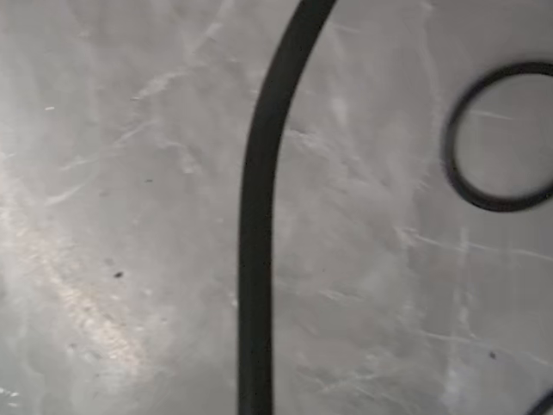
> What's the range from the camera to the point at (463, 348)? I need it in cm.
27.3 centimetres or so.
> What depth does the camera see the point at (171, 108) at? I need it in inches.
The camera is 9.3 inches from the point at (171, 108).
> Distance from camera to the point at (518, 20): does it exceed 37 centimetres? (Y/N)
N
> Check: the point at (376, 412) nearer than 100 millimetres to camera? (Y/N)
N
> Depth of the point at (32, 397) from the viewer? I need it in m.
The camera is 0.265 metres from the point at (32, 397).
